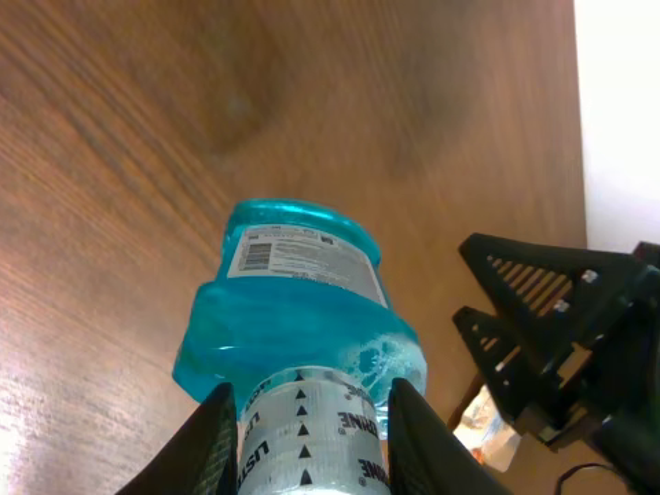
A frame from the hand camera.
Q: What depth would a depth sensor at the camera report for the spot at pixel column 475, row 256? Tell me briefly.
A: About 0.240m.
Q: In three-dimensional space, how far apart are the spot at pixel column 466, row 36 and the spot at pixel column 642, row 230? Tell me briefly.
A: Around 0.464m.
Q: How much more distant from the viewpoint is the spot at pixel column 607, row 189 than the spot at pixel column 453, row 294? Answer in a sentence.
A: Depth difference is 0.124m.
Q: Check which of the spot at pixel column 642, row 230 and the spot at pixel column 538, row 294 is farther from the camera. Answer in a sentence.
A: I'd go with the spot at pixel column 642, row 230.
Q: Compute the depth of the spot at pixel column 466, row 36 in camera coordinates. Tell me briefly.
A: Roughly 0.355m.
